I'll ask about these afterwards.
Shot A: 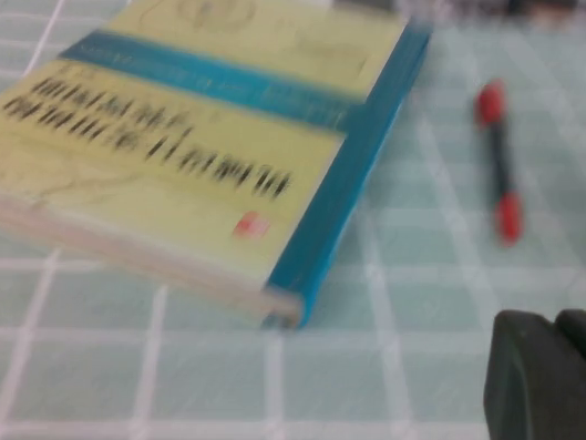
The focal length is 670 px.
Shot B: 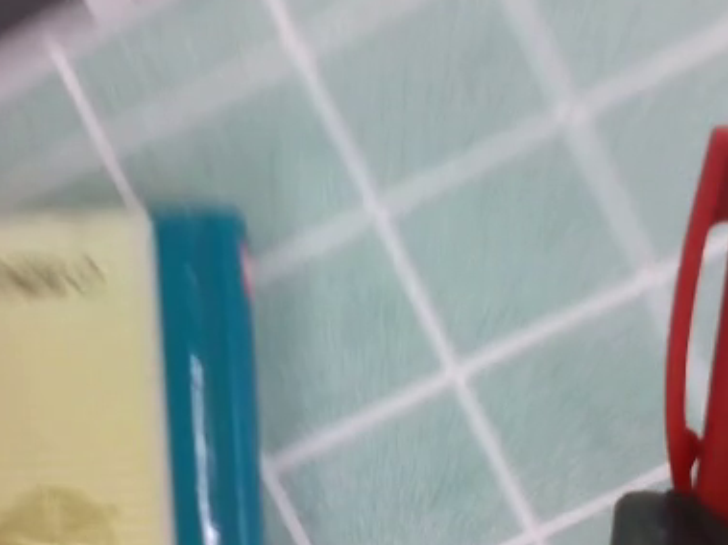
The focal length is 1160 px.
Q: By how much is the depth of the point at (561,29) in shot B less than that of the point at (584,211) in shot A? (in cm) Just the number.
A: 9.0
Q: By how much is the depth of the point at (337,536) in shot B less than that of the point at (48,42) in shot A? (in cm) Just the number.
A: 19.0
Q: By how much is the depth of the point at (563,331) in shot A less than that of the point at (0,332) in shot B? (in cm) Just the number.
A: 14.2
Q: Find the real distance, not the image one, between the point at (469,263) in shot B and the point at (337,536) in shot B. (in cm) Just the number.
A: 7.0
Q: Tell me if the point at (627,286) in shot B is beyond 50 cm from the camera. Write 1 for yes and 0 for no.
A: 0
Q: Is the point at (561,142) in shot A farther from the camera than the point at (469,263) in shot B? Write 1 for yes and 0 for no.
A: 1
